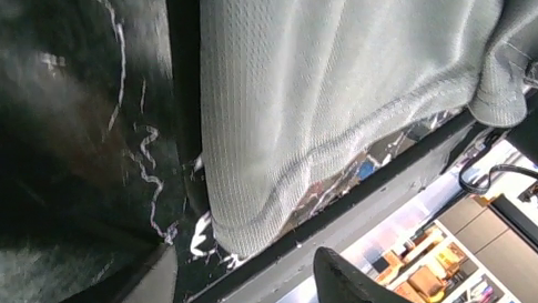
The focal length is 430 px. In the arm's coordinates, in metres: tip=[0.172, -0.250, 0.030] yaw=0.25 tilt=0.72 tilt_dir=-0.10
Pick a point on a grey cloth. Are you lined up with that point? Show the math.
Grey cloth: pixel (346, 32)
Spot straight below the gripper: (237, 247)
Error right in the picture ~ 0.049 m
Error up in the picture ~ 0.058 m
Picture right, in the arm's axes = (cos(yaw), sin(yaw)) = (cos(0.25), sin(0.25)) = (0.969, 0.247)
Picture up, in the arm's axes = (-sin(yaw), cos(yaw)) = (-0.247, 0.969)
Move = error right * picture right + error up * picture up = 0.049 * (0.969, 0.247) + 0.058 * (-0.247, 0.969) = (0.033, 0.068) m
New position = tip + move = (0.172, -0.250) + (0.033, 0.068) = (0.205, -0.182) m
Distance to move = sqrt(0.033**2 + 0.068**2) = 0.076 m
Lined up (within 0.02 m)? 0.076 >= 0.02, so no
